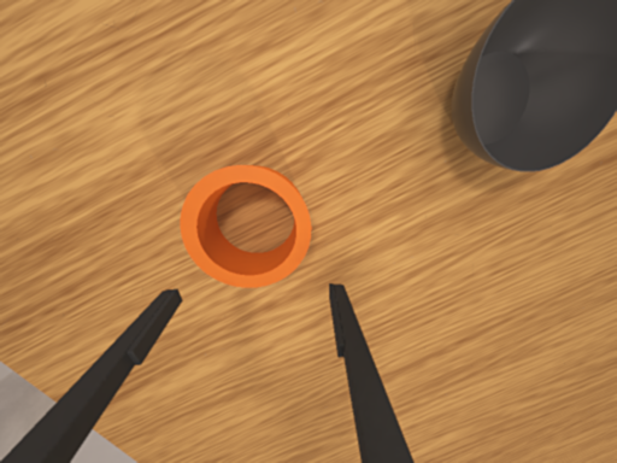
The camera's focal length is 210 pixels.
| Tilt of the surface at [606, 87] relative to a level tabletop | 75 degrees |
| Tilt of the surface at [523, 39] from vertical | 36 degrees |
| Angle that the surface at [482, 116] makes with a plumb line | 90 degrees |
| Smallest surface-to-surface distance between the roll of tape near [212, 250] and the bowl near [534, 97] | 13.5cm |
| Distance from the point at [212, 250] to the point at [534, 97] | 32.4cm |
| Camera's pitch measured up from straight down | 18 degrees |
